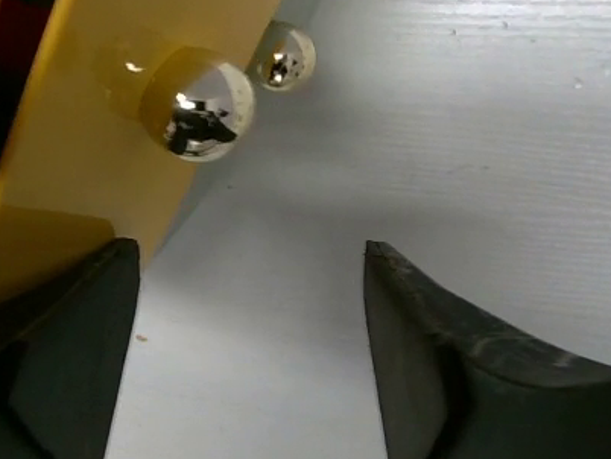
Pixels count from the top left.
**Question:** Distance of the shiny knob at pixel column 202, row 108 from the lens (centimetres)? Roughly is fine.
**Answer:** 12 cm

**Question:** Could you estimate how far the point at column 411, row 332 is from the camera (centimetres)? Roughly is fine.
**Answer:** 10 cm

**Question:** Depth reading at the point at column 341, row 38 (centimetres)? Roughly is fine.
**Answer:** 24 cm

